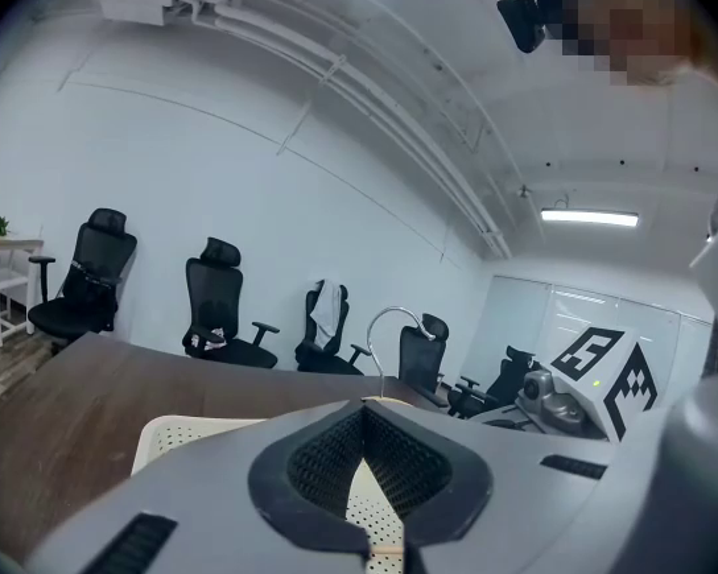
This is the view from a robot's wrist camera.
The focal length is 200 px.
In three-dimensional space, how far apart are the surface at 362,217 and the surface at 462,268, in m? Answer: About 2.1 m.
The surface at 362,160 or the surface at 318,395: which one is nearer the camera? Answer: The surface at 318,395.
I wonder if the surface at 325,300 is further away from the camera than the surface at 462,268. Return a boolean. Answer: False
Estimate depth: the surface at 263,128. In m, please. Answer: About 1.5 m.
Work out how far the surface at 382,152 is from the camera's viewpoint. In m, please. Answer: About 2.2 m.
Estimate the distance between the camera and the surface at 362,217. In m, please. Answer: About 2.1 m.
